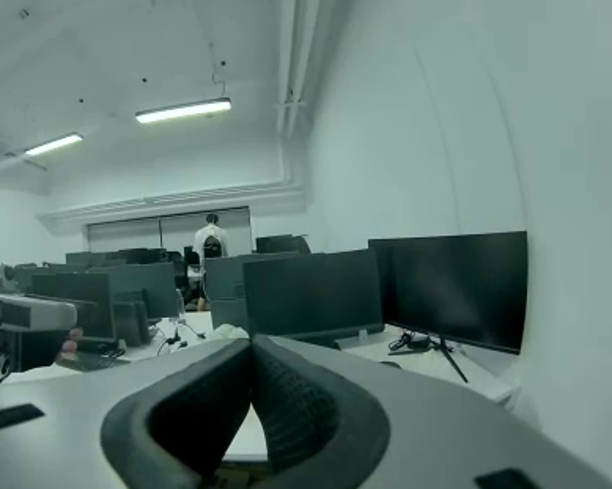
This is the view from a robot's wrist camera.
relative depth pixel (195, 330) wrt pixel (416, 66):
10.2 in.
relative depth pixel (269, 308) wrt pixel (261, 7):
-25.7 in.
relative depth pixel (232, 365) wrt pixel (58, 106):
-67.5 in.
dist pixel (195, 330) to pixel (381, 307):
37.0 in.
